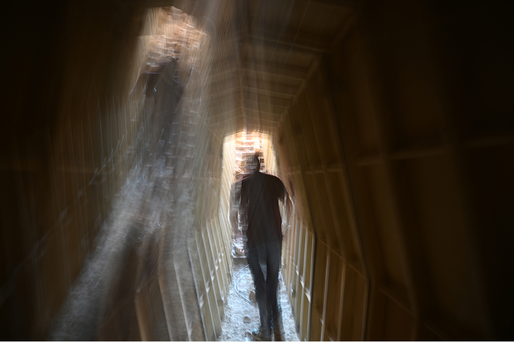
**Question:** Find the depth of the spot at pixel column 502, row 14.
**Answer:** Around 1.25 metres

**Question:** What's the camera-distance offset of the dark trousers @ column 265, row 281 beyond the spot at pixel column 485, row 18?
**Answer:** Around 1.91 metres

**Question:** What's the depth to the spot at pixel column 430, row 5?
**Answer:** Around 1.40 metres

